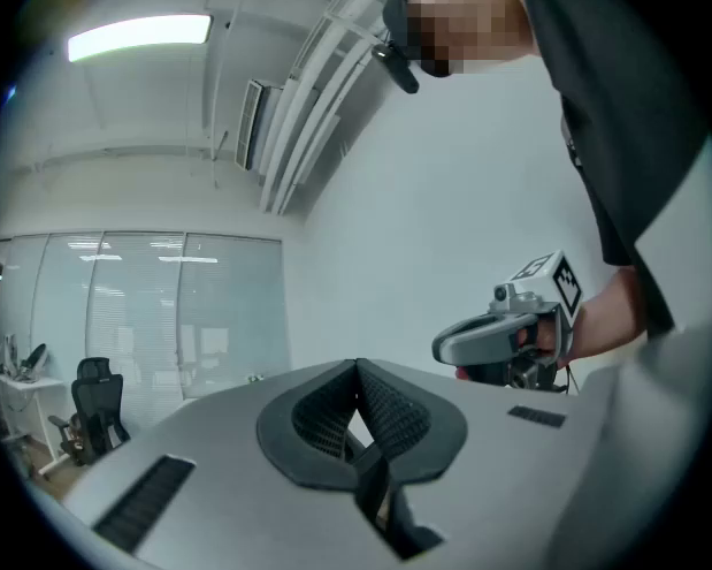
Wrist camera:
### Estimate the camera's range to the spot at pixel (388, 394).
0.077 metres

### Estimate how far from the lens the spot at pixel (506, 329) is.
0.115 metres

### I'd like the distance from the camera to the spot at pixel (405, 388).
0.073 metres

### Depth of the spot at pixel (450, 392) from the viewer?
0.066 metres

### the depth at the spot at pixel (404, 397)?
0.068 metres

